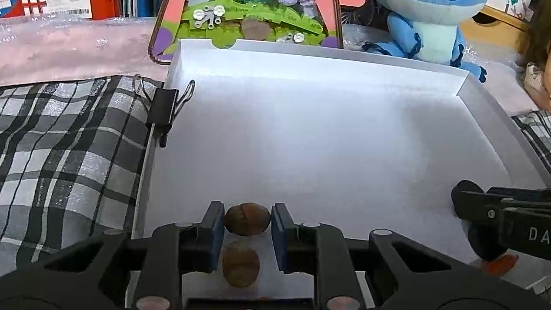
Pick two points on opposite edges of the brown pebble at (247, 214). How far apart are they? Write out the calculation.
True size: about 1.8 cm
Opposite edges: (247, 202), (247, 236)
Apparent size = 236 - 202 = 34 px
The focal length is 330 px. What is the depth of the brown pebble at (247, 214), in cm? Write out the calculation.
Depth = focal length * true size / apparent size = 330 * 1.8 / 34 = 17.5 cm
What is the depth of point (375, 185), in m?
0.202
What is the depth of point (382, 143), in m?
0.230
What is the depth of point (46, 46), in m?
0.279
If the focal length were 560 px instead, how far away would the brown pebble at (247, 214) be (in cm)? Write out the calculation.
Depth = focal length * true size / apparent size = 560 * 1.8 / 34 = 29.6 cm
